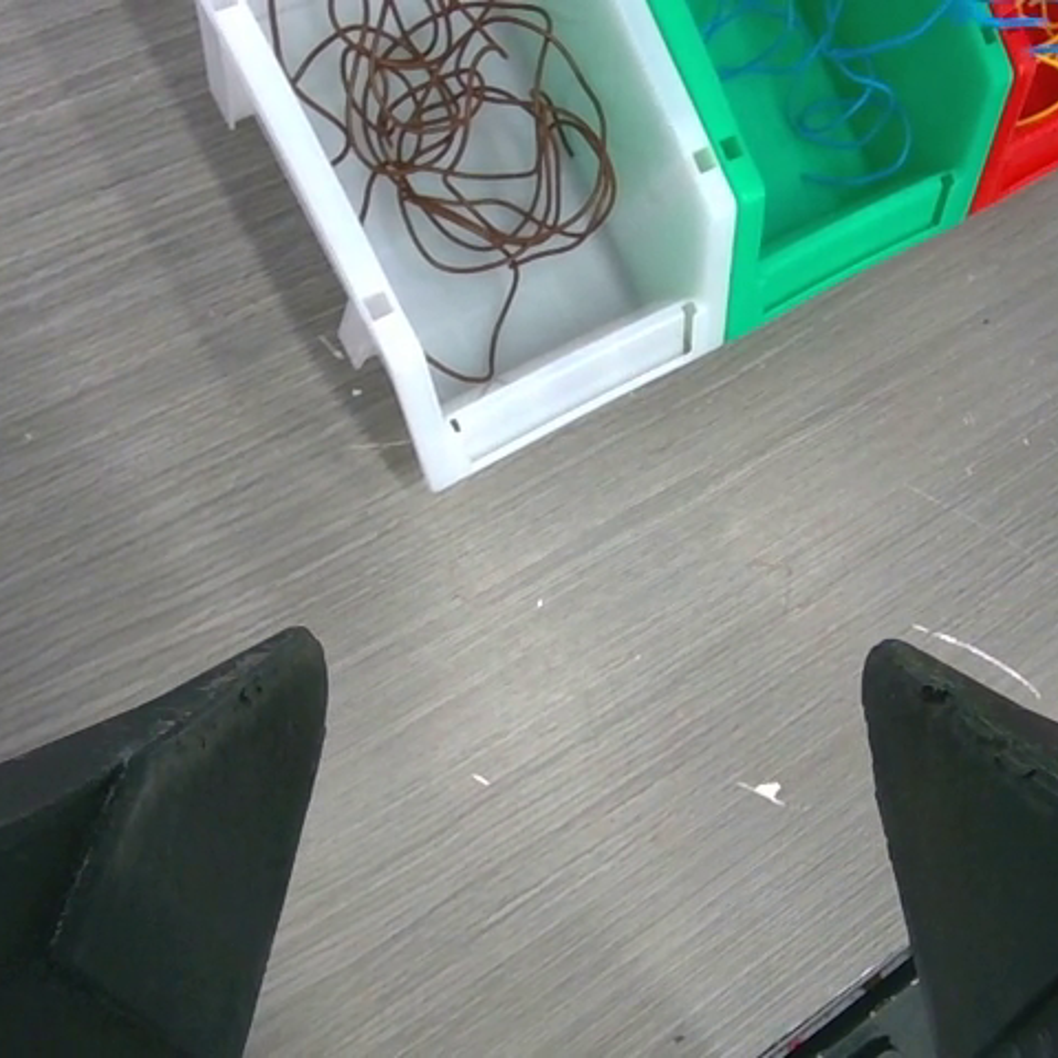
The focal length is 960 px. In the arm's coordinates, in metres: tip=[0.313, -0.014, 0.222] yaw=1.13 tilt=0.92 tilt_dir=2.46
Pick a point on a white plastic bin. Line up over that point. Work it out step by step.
White plastic bin: at (589, 351)
Spot straight below the gripper: (424, 589)
Error right in the picture ≈ 0.049 m
Error up in the picture ≈ 0.081 m
Picture right, in the arm's axes = (cos(yaw), sin(yaw)) = (cos(1.13), sin(1.13)) = (0.427, 0.904)
Picture up, in the arm's axes = (-sin(yaw), cos(yaw)) = (-0.904, 0.427)
Move = error right * picture right + error up * picture up = 0.049 * (0.427, 0.904) + 0.081 * (-0.904, 0.427) = (-0.052, 0.079) m
Target = tip + move = (0.313, -0.014) + (-0.052, 0.079) = (0.261, 0.065) m
Length of the move = sqrt((-0.052)^2 + 0.079^2) = 0.095 m
Lined up before moving (within 0.02 m)? 0.095 >= 0.02, so no
